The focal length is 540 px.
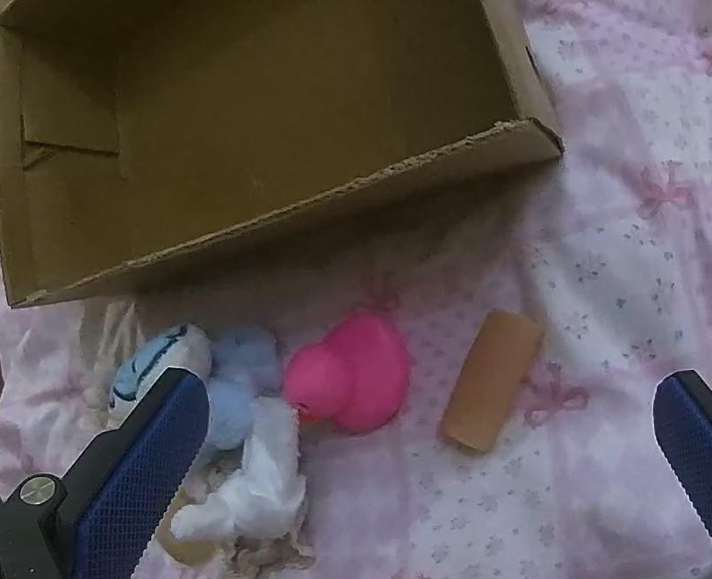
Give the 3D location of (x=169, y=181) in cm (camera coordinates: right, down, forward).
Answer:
(-12.0, -6.5, 32.3)

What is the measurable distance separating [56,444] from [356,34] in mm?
347

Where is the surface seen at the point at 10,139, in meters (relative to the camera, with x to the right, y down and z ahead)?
(-0.213, -0.081, 0.269)

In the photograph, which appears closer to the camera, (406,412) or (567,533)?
(567,533)

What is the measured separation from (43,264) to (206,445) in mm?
157

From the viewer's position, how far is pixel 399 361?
21.1cm

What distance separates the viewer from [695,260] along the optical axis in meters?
0.163

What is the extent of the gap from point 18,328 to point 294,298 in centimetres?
32.6

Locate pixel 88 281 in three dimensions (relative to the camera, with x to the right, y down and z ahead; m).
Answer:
(-0.120, 0.000, 0.221)

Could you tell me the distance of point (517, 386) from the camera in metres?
0.185

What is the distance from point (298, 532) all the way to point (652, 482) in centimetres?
14.5

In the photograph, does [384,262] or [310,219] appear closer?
[310,219]

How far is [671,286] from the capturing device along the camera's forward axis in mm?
166

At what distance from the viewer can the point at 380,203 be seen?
0.682ft

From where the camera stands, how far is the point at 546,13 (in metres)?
0.234

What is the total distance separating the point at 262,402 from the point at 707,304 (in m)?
0.171

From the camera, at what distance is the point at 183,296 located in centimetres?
30.6

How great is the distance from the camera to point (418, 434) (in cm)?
20.9

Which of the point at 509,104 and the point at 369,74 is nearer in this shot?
the point at 509,104

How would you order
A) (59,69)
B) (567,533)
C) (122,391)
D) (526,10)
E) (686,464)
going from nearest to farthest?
1. (686,464)
2. (567,533)
3. (122,391)
4. (526,10)
5. (59,69)

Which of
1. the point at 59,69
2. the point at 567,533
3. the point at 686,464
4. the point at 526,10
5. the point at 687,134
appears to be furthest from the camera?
the point at 59,69

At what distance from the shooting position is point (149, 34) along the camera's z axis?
1.069 ft

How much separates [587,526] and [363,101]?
0.211 meters
